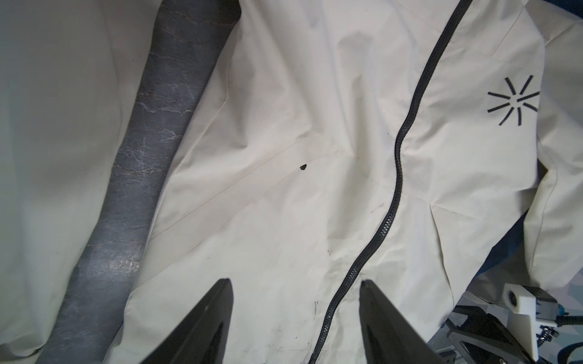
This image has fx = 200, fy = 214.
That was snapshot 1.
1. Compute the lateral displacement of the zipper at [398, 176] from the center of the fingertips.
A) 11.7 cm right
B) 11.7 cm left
A
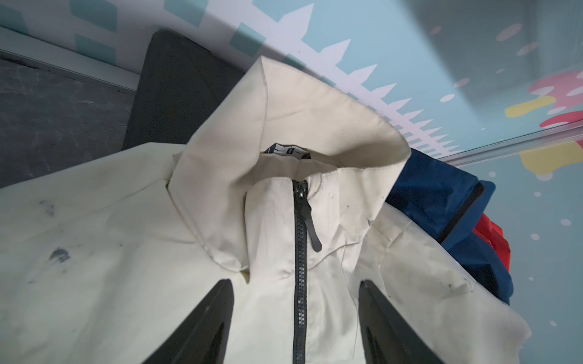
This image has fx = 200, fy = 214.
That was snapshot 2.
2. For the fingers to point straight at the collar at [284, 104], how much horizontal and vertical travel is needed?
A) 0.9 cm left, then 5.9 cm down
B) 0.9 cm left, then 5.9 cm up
B
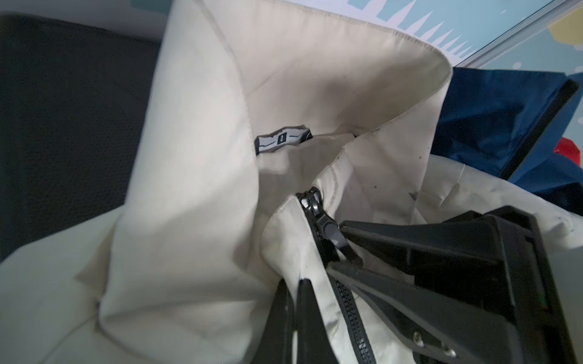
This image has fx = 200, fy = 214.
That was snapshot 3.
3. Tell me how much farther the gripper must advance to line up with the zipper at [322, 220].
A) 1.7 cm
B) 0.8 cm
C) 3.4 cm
C
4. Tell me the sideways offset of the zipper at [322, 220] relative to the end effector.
1.6 cm right.
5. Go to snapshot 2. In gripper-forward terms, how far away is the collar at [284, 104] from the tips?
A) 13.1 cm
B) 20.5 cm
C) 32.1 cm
A
